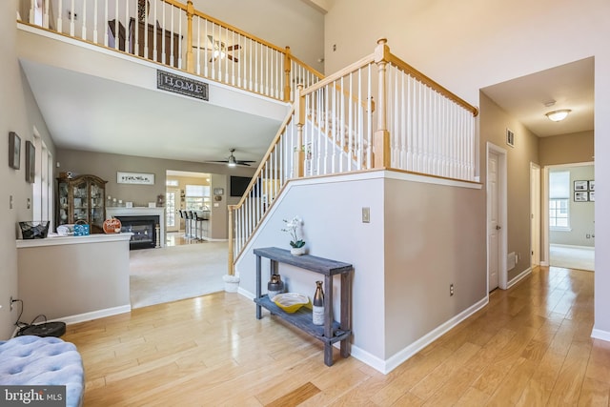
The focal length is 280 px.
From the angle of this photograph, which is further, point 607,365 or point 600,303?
point 600,303

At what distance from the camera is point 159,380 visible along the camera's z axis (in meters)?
1.95

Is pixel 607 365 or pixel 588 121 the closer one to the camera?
pixel 607 365

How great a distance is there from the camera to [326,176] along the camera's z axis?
2.53m

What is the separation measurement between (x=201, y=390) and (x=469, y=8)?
4.89m

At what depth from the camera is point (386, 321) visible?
207 cm

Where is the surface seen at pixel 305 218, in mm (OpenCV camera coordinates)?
(5, 155, 2807)

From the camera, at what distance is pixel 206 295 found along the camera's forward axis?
148 inches

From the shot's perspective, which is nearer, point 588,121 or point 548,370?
point 548,370

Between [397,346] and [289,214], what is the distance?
1610 mm

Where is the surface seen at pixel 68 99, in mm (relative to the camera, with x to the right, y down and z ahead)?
(-3141, -1378, 3658)

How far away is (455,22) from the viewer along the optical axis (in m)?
3.61

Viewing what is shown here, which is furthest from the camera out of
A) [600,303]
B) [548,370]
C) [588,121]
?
[588,121]

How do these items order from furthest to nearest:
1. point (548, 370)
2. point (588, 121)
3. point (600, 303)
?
point (588, 121)
point (600, 303)
point (548, 370)

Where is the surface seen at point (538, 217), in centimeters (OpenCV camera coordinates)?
(476, 29, 561)

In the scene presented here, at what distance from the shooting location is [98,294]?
306cm

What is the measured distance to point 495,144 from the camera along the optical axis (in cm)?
384

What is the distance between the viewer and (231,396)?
5.90ft

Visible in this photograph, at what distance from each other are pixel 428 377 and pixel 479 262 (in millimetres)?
1906

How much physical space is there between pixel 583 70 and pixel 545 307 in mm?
2730

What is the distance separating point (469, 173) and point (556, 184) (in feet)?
23.4

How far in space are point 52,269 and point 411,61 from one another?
5.15 meters

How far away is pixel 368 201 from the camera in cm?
215
